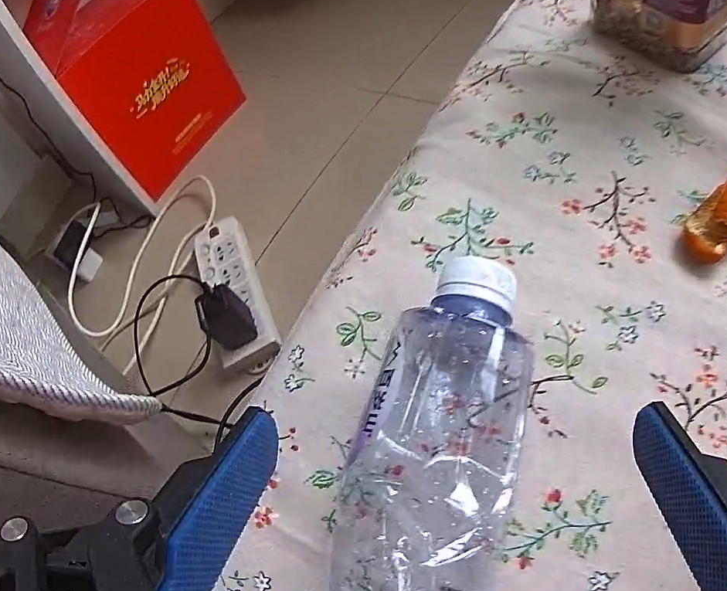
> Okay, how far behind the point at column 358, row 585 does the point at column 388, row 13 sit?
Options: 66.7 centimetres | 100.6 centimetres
66.7 centimetres
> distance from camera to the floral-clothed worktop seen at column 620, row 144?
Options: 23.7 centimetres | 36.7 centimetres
23.7 centimetres
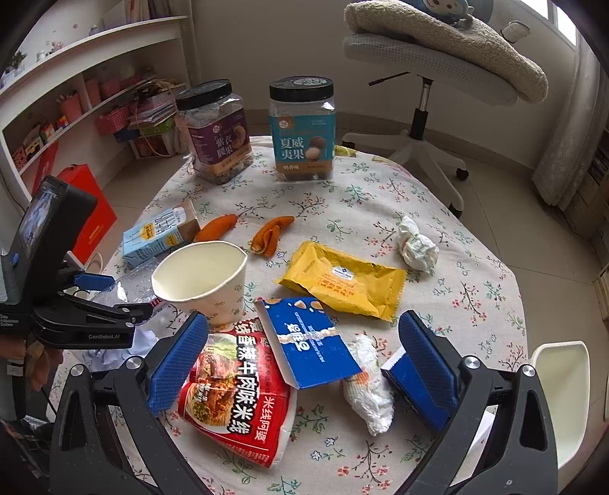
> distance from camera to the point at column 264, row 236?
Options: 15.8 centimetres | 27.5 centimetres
27.5 centimetres
